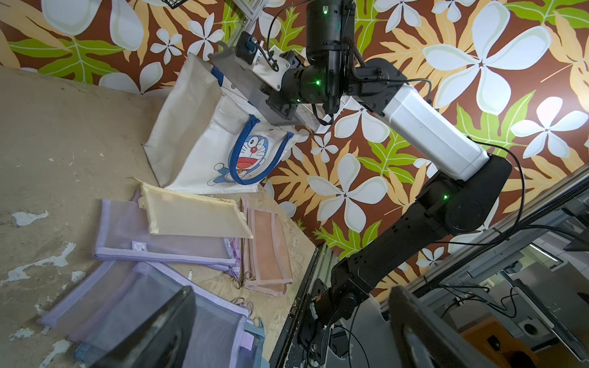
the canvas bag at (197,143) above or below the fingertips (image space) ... above
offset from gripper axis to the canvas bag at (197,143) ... 0.187 metres to the left, 0.033 metres down
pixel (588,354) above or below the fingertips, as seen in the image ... below
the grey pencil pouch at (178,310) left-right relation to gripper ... left
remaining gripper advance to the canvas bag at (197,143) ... 0.331 metres
